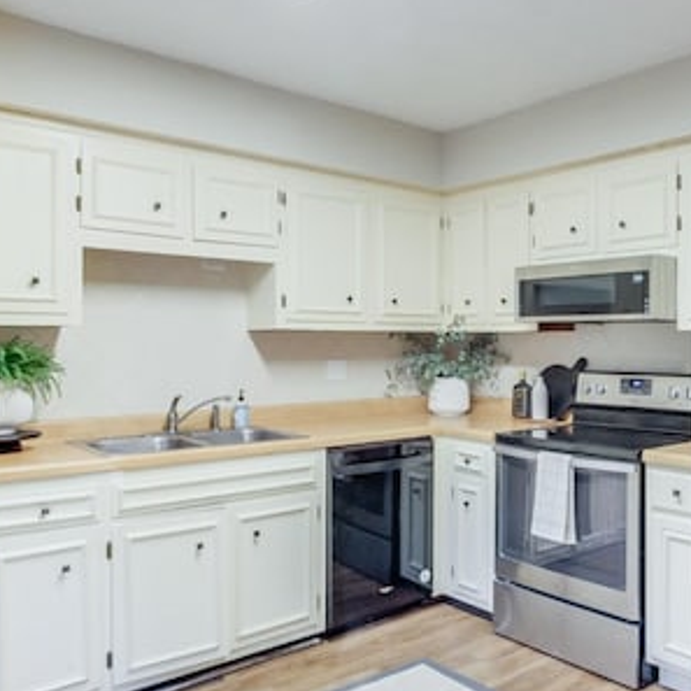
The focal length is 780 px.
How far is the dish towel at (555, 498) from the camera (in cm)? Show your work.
Opposite edges: (554, 452), (553, 543)
Actual size: about 37.8 cm
Apparent size = sqrt((554 - 553)^2 + (543 - 452)^2) = 91 px
Distance = focal length * actual size / apparent size = 780 * 37.8 / 91 = 324.0 cm
